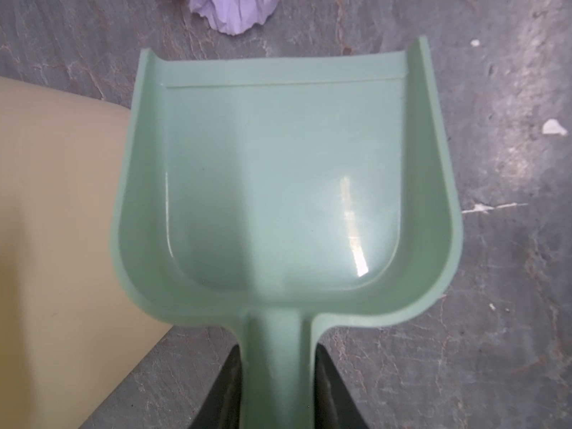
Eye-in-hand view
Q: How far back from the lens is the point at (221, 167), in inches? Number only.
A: 4.9
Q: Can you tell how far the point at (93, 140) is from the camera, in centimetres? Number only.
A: 13.4
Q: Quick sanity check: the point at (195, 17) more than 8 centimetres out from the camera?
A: yes
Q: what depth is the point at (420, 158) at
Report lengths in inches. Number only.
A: 4.4
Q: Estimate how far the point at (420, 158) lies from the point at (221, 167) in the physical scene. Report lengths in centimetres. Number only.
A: 9.6
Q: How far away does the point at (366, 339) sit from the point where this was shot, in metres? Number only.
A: 0.182
